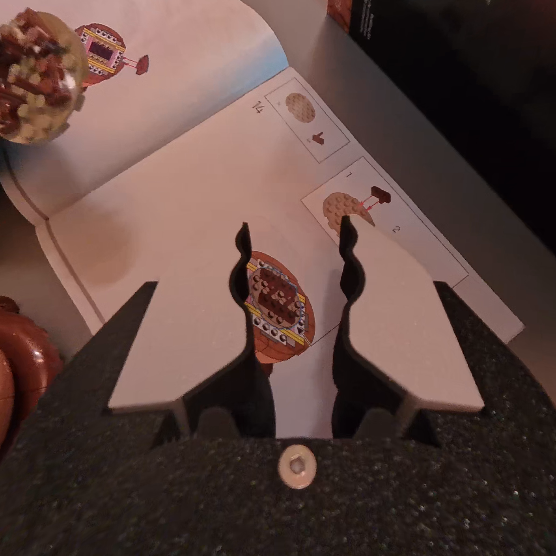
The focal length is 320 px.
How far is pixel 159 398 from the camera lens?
6.7 centimetres

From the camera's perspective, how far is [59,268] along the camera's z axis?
0.18 meters

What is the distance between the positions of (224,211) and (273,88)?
0.08 m

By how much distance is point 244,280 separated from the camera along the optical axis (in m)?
0.11

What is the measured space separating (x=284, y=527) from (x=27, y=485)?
4.2cm

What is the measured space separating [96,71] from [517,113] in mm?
237

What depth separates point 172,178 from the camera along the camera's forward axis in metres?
0.18

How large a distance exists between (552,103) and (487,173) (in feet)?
0.17

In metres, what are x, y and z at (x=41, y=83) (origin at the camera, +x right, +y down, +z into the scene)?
(-0.082, -0.068, 0.110)

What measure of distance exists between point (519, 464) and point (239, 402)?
0.06m

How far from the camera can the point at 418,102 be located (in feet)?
0.56

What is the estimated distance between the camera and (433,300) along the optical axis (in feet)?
0.27

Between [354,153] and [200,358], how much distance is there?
147mm

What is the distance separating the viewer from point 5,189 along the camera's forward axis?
18.3 centimetres

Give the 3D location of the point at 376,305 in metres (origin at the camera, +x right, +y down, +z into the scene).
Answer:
(0.026, 0.007, 0.083)

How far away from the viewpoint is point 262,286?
0.549 ft

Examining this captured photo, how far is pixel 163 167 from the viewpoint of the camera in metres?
0.18

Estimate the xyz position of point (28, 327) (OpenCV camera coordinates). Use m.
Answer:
(-0.112, 0.021, 0.155)
